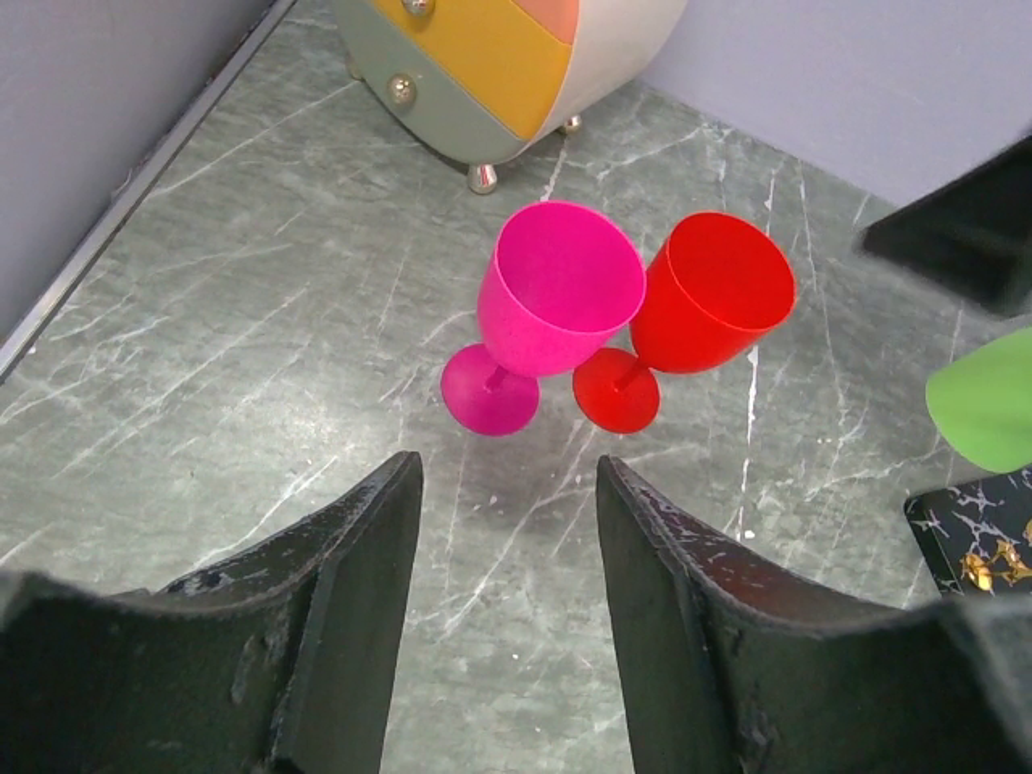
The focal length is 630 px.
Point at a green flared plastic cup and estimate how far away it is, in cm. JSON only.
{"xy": [979, 395], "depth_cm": 40.8}
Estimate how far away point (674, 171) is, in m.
0.63
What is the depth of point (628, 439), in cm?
49.1
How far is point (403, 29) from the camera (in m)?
0.46
